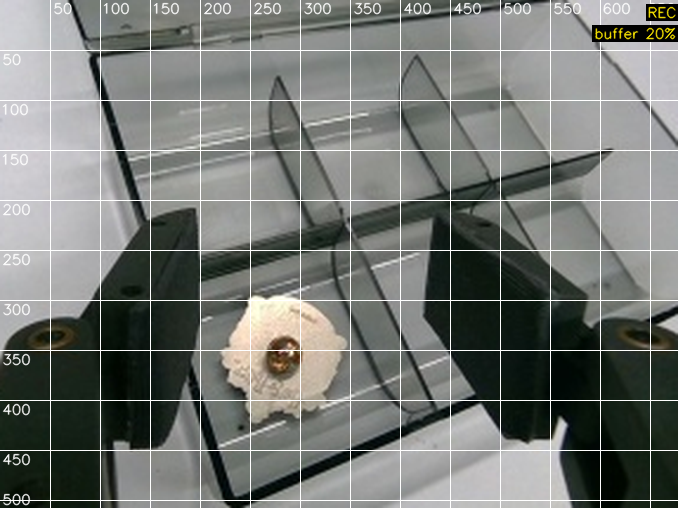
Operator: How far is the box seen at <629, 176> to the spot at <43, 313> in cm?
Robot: 21.1 cm
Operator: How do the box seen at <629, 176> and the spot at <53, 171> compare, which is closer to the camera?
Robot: the spot at <53, 171>
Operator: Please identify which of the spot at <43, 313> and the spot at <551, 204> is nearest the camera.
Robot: the spot at <43, 313>
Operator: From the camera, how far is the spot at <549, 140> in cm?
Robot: 23.1 cm
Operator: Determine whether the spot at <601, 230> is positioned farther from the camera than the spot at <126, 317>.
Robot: yep
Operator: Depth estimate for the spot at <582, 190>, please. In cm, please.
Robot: 22.4 cm
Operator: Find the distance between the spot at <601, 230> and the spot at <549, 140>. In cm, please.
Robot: 4.3 cm
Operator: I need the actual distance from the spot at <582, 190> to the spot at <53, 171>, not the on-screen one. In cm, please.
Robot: 20.6 cm
